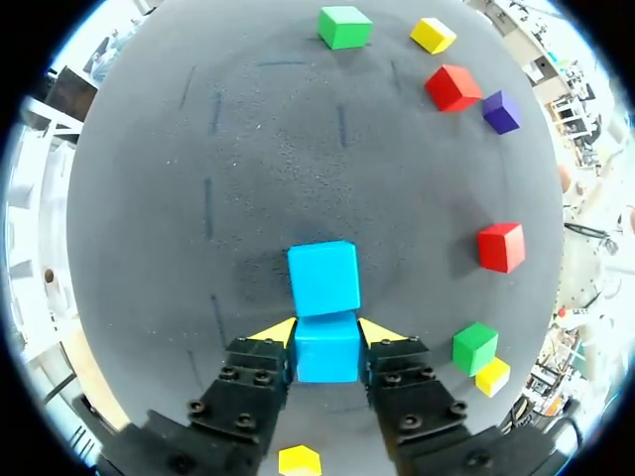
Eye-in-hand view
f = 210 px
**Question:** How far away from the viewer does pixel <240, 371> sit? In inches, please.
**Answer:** Its depth is about 2.4 inches.

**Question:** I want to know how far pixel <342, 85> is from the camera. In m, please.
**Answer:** The camera is 0.114 meters from pixel <342, 85>.

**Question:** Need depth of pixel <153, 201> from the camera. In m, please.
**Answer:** Estimated at 0.103 meters.

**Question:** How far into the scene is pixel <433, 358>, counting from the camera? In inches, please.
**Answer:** The camera is 5.3 inches from pixel <433, 358>.

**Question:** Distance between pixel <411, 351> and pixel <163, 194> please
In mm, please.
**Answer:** roughly 162 millimeters

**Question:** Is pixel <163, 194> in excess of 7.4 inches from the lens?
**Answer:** No

